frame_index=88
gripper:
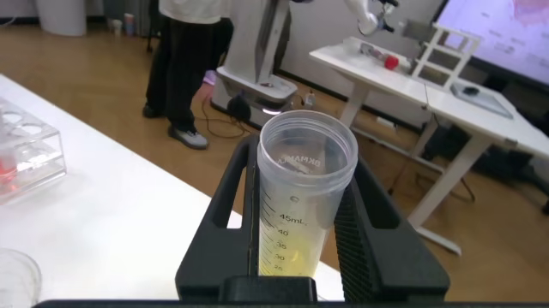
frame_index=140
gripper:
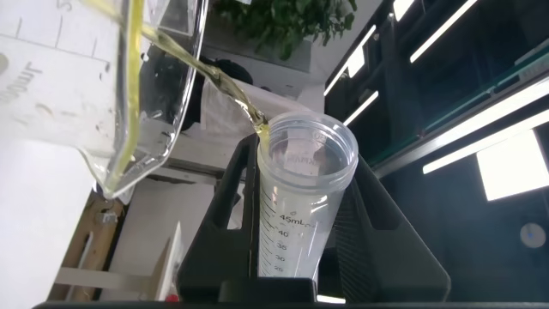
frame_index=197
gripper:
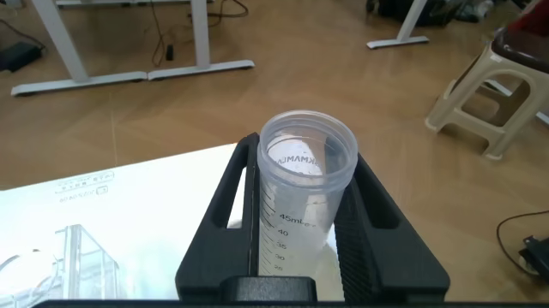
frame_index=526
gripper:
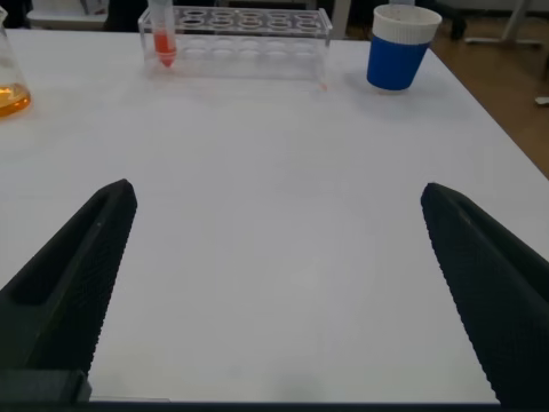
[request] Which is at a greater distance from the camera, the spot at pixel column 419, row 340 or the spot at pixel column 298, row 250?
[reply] the spot at pixel column 298, row 250
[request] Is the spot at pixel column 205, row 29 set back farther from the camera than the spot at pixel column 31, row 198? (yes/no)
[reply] yes
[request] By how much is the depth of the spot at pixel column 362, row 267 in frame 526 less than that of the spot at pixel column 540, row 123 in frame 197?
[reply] 1.35 metres
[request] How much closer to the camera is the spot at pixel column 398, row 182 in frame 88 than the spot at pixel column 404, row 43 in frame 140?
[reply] 2.42 metres
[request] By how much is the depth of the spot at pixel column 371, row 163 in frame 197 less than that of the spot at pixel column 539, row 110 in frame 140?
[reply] 1.09 metres
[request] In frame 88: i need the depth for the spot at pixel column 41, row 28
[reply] ~2.49 metres
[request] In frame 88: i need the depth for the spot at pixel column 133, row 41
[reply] ~2.85 metres
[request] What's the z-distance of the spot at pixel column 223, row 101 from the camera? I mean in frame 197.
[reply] ~1.44 metres
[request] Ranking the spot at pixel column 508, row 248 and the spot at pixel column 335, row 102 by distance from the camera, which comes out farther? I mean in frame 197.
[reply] the spot at pixel column 335, row 102
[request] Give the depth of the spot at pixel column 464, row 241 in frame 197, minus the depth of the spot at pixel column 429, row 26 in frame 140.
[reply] -2.99 metres
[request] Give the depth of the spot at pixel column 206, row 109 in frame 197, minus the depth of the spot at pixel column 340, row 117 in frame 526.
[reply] 0.94 metres
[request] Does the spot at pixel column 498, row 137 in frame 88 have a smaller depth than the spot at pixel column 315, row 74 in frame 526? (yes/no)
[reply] no
